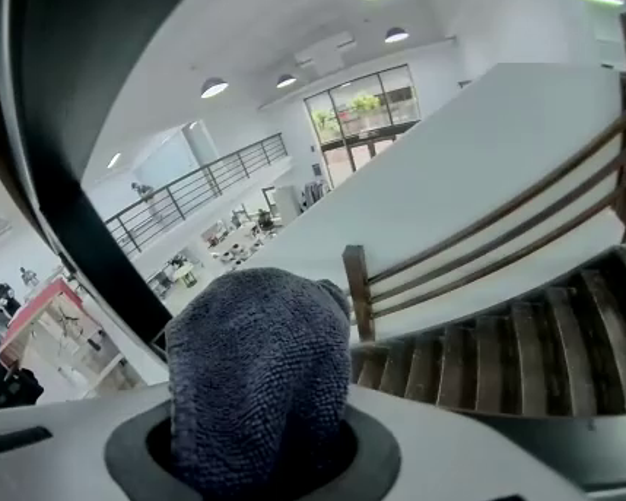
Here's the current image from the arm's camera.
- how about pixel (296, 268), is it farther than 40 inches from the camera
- Yep
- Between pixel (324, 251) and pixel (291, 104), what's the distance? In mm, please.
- 6757 millimetres
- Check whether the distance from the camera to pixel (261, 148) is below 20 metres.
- Yep
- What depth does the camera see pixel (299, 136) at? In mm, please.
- 7260 millimetres
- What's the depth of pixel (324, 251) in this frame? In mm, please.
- 2017 millimetres
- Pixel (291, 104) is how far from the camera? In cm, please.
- 665.9 centimetres
